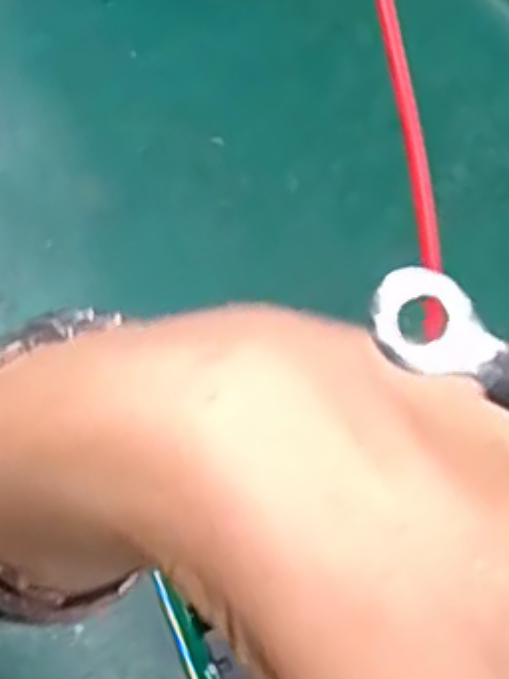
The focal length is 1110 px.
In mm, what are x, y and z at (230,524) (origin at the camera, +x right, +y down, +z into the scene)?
(-3, 24, 149)

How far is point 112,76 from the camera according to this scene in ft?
1.601

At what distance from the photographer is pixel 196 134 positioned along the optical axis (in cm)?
47.2

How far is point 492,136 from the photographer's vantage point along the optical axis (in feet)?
1.447

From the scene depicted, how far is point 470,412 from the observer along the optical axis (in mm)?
155

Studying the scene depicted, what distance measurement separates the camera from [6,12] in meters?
0.520

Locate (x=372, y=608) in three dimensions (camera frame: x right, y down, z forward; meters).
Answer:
(0.015, 0.033, 0.146)

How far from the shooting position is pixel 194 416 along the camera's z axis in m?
0.156

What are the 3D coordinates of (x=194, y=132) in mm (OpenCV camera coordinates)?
(-26, -89, 472)

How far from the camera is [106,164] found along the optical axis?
46.6 cm

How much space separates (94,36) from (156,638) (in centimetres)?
29.0

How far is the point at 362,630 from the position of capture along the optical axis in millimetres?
146

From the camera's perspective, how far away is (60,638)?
331 mm
